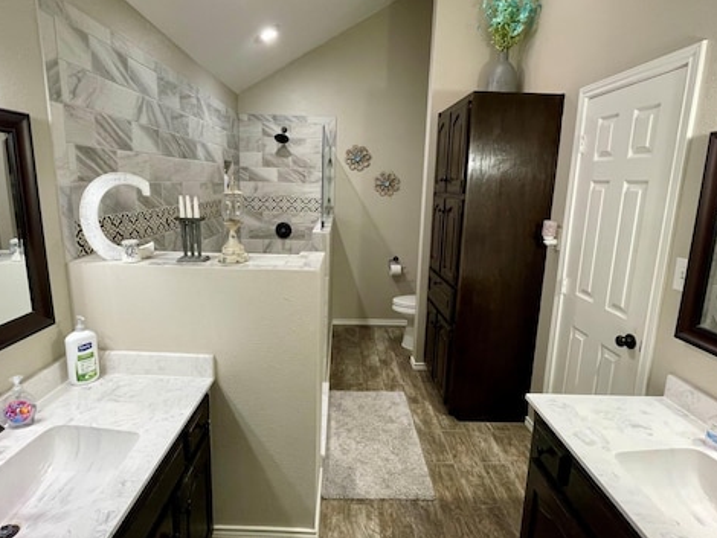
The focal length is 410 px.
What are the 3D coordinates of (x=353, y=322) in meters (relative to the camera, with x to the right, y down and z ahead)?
(-0.07, 0.61, 4.81)

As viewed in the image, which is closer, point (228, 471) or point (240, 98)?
point (228, 471)

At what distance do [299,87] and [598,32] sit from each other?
286 cm

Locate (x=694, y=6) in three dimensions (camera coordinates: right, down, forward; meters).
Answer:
(1.27, -1.00, 1.56)

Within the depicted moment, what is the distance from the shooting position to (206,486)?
1755 mm

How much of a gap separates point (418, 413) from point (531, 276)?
1.27m

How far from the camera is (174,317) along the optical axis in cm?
168

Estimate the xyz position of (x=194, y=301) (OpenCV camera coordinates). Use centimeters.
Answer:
(-67, 13, 166)

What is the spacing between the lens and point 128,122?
2071mm

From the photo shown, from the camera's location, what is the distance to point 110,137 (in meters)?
1.90

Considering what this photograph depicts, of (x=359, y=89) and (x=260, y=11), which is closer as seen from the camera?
(x=260, y=11)

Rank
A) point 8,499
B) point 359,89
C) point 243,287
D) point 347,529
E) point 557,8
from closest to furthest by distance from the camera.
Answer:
point 8,499 → point 243,287 → point 347,529 → point 557,8 → point 359,89

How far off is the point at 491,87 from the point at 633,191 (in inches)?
52.1

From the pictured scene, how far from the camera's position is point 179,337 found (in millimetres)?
1701

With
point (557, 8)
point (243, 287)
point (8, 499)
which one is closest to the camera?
point (8, 499)

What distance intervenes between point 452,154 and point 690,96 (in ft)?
4.65

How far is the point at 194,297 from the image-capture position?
5.44 ft

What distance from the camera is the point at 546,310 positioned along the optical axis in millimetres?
2686

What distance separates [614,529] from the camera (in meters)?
1.15

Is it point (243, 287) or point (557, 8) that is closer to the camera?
point (243, 287)

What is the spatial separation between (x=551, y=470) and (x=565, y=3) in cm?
251

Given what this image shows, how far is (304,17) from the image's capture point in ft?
10.5

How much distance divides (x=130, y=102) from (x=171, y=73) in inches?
23.7
